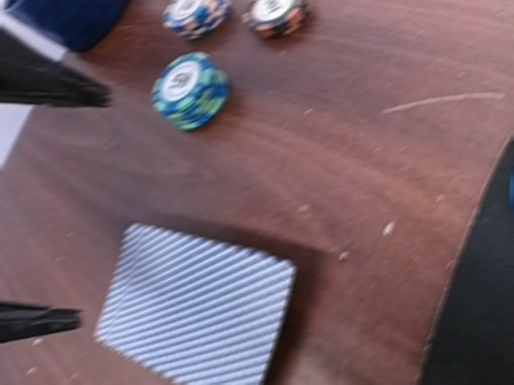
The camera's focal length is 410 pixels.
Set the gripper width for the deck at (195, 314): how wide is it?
64 millimeters
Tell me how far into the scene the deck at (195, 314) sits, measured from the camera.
173 millimeters
